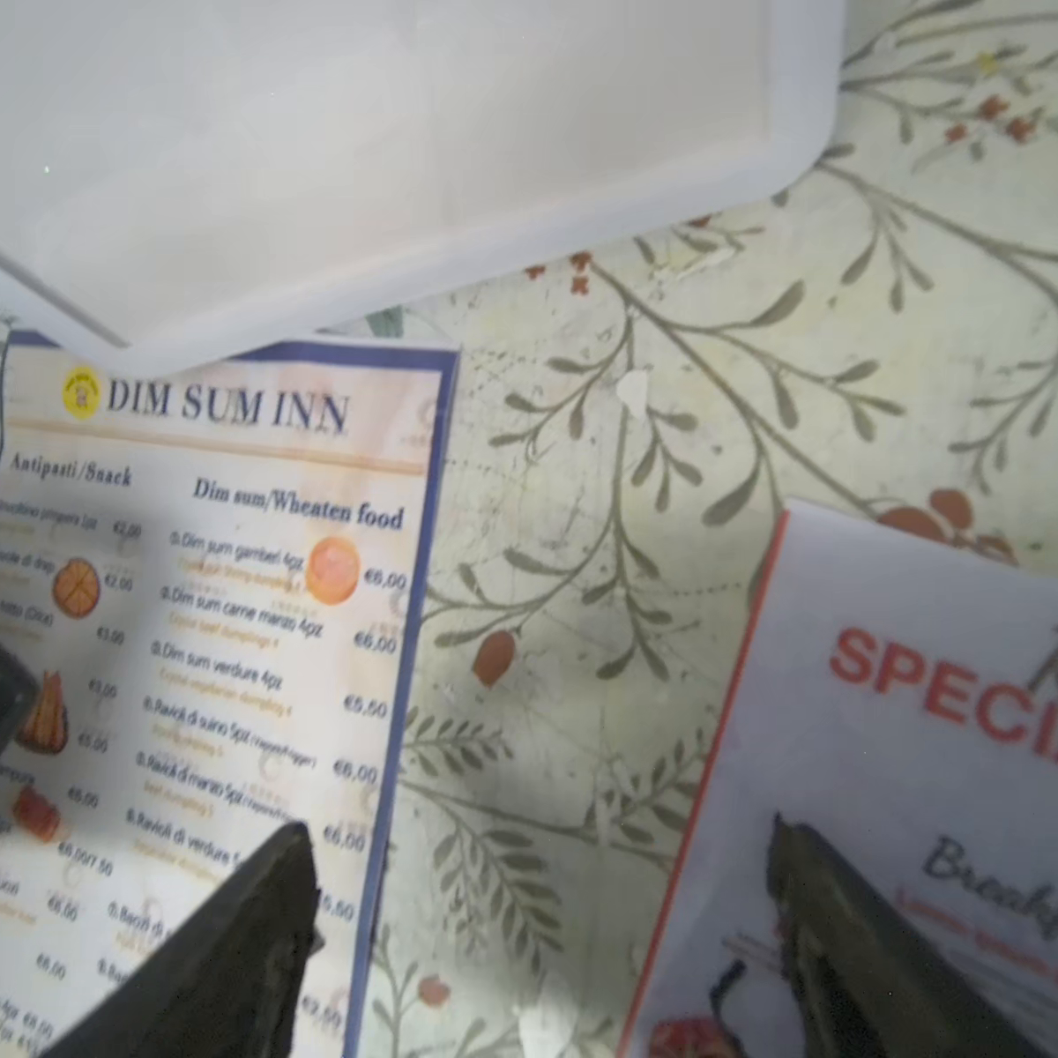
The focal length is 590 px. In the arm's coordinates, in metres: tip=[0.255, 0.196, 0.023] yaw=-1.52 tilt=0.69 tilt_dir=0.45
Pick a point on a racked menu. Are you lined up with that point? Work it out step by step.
Racked menu: at (200, 575)
Going straight down, the gripper lands at: (581, 829)
Gap right in the picture ≈ -0.094 m
Gap up in the picture ≈ 0.045 m
Picture right, in the arm's axes = (cos(yaw), sin(yaw)) = (cos(-1.52), sin(-1.52)) = (0.051, -0.999)
Picture up, in the arm's axes = (-sin(yaw), cos(yaw)) = (0.999, 0.051)
Move = gap right × picture right + gap up × picture up = -0.094 × (0.051, -0.999) + 0.045 × (0.999, 0.051) = (0.040, 0.096) m
Target = tip + move = (0.255, 0.196) + (0.040, 0.096) = (0.295, 0.292) m
Distance to move = √(0.040² + 0.096²) = 0.104 m
Lined up (within 0.02 m)? 0.104 ≥ 0.02, so no
